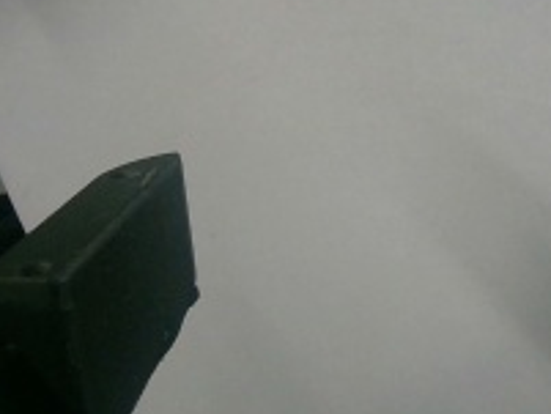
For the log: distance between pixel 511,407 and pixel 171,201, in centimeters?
9.2 centimeters
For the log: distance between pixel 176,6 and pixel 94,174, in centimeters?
8.1 centimeters
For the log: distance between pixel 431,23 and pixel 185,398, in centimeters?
14.0 centimeters
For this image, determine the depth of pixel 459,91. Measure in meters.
0.174 meters
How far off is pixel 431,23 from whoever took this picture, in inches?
7.5 inches
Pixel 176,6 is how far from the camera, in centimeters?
26.5 centimeters
